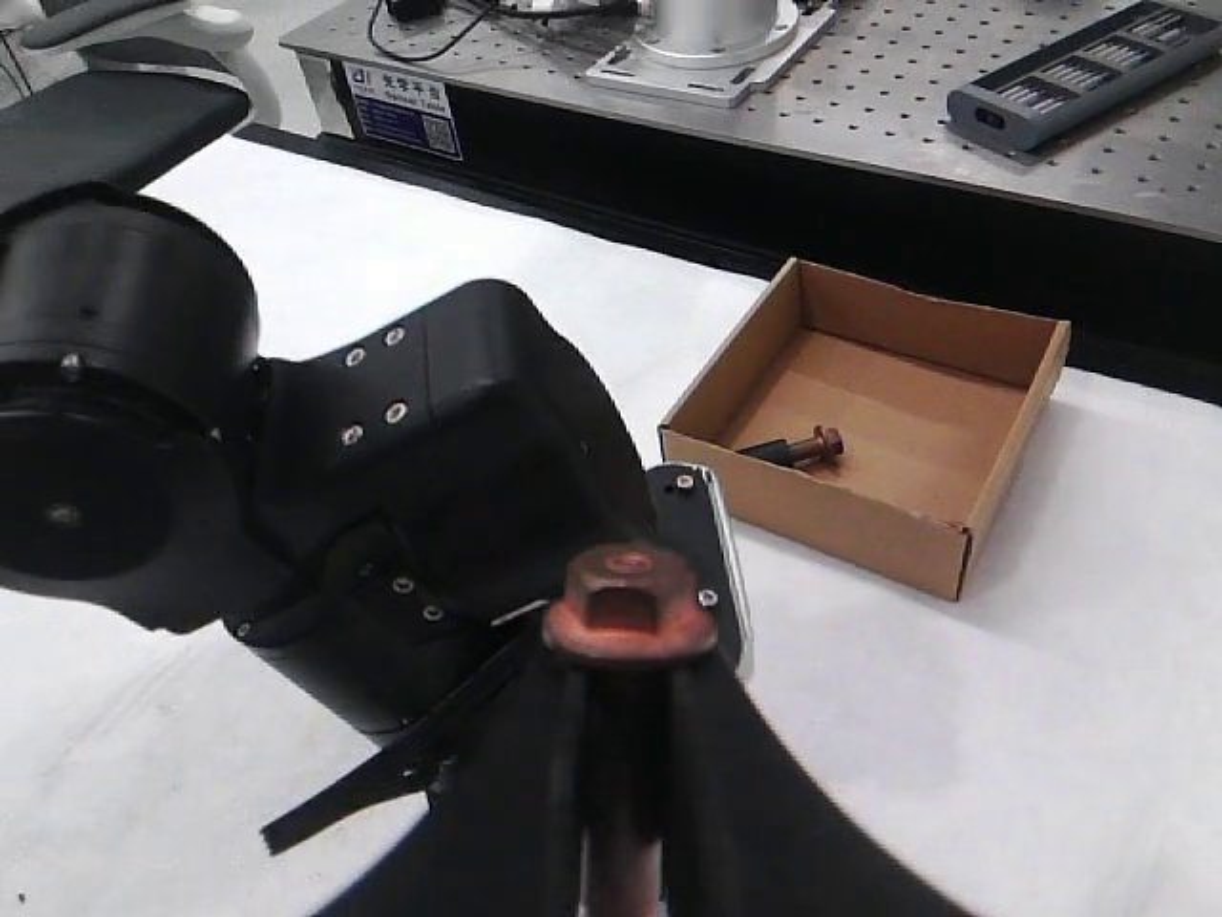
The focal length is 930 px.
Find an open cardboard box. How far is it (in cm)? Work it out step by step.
Position in the image: (841, 516)
Opposite edges: (718, 347), (1019, 466)
Size in the image = √((1019 − 718)² + (466 − 347)²) = 324 px
Real size ≈ 15.0 cm
Distance = focal length × real size ÷ size in the image = 930 × 15.0 ÷ 324 = 43.1 cm
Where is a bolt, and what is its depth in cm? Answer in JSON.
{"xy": [627, 608], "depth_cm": 10.4}
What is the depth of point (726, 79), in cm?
64.8
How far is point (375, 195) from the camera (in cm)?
71.5
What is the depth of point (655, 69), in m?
0.666
